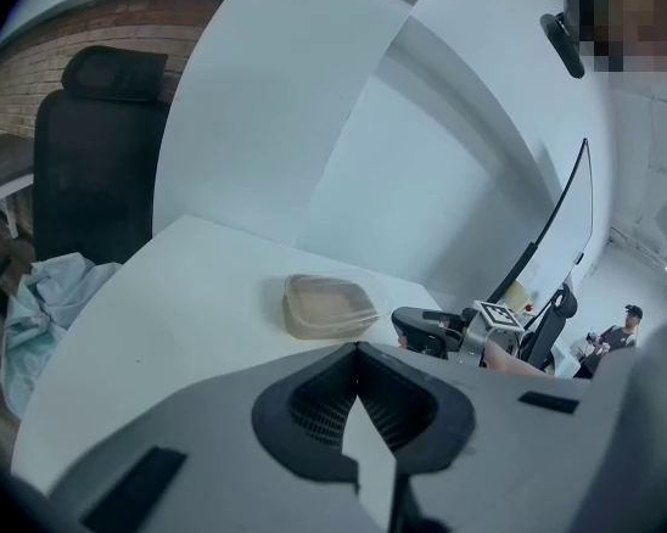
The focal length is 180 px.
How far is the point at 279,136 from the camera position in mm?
335

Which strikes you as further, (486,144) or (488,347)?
(486,144)

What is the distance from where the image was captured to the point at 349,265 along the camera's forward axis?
543 millimetres

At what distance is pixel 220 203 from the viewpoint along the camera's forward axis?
393 millimetres

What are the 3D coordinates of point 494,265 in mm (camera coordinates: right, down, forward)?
(1026, 9, 925)

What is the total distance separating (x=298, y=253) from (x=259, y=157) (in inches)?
9.71

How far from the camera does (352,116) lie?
453 mm

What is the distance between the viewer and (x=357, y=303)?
0.32m

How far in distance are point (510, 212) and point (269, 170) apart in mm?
1168

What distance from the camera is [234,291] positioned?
283 mm

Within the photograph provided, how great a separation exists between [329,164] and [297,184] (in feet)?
0.65

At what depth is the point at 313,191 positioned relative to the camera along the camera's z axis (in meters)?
0.41

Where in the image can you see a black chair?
[95,164]

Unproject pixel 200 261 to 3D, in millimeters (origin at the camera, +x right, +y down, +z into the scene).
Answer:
(-239, -7, 295)

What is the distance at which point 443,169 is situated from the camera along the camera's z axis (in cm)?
57.5

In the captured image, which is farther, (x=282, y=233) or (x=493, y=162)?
(x=493, y=162)

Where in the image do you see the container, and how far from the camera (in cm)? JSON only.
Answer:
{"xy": [326, 307], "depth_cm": 28.5}

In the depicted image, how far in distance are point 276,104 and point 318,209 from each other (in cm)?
35.0
